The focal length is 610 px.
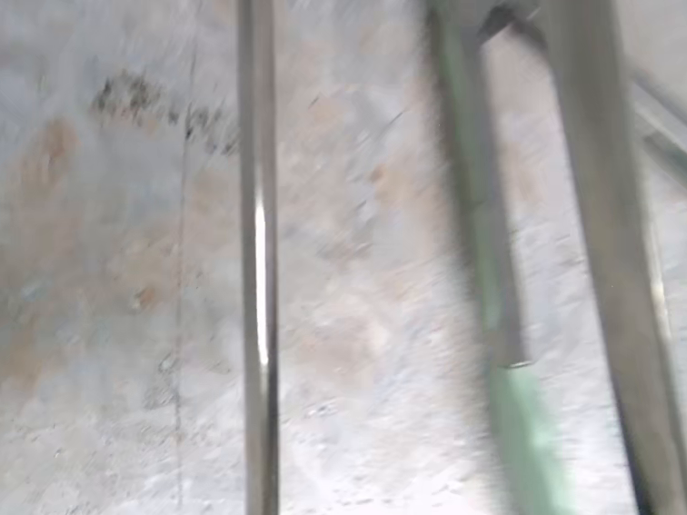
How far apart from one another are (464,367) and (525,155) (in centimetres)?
7.6

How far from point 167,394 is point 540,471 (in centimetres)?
12.6

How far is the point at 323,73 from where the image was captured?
0.745ft

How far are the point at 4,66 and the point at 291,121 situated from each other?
106 mm

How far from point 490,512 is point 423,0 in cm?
17.7

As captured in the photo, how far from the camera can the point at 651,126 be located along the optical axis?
9.51 inches

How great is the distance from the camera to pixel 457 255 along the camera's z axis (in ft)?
0.762

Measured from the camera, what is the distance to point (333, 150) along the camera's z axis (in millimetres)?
227

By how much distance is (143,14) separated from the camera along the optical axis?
218mm

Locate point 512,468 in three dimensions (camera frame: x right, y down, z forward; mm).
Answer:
(56, 69, 219)

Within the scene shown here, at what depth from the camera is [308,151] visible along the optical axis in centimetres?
22.5

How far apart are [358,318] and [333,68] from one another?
8.6 cm

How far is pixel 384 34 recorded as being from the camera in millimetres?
232

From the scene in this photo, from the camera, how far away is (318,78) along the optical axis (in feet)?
0.744

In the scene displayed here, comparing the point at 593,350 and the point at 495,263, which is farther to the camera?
the point at 593,350

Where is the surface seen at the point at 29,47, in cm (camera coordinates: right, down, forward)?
(-11.5, -7.2, 21.1)

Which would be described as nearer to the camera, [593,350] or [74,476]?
[74,476]

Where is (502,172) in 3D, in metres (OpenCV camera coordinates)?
(0.052, -0.026, 0.221)

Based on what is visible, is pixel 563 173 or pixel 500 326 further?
pixel 563 173

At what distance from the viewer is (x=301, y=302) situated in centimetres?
22.2

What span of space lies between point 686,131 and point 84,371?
0.757 feet
